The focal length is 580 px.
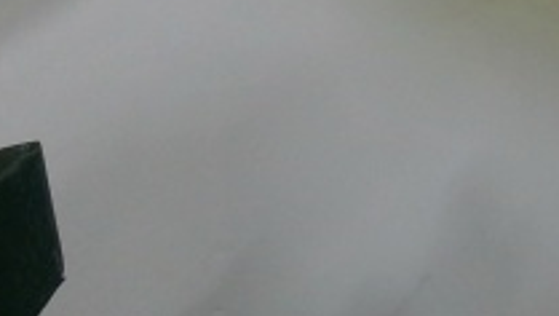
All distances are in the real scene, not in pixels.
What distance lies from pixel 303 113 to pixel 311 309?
0.055m

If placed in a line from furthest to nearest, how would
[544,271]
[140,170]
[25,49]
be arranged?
[25,49] → [140,170] → [544,271]

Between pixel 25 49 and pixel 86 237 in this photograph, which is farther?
pixel 25 49

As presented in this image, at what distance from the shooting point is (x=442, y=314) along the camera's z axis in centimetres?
12.6

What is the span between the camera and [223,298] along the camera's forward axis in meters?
0.131

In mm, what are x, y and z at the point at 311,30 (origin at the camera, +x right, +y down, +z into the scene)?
(10, -38, 177)

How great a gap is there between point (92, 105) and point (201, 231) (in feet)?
0.171

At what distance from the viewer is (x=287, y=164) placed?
15.0cm

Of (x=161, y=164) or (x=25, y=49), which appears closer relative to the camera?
(x=161, y=164)

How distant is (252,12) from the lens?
18.2 centimetres

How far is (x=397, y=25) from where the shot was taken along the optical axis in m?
0.177

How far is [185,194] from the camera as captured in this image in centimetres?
14.7

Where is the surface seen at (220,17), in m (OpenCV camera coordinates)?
(-0.018, -0.043, 0.182)

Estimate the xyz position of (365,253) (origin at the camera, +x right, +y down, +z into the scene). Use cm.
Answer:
(2.0, 2.2, 13.6)

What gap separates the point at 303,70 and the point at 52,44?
3.04 inches

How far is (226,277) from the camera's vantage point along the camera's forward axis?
13.4cm

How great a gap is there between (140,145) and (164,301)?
1.76 inches

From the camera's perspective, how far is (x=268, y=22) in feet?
0.589

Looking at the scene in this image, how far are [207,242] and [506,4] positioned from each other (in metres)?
0.118

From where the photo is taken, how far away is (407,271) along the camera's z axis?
0.435 ft

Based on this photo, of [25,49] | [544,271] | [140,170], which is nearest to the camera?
[544,271]

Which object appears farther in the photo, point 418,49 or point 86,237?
point 418,49

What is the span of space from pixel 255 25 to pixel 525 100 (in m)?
0.081
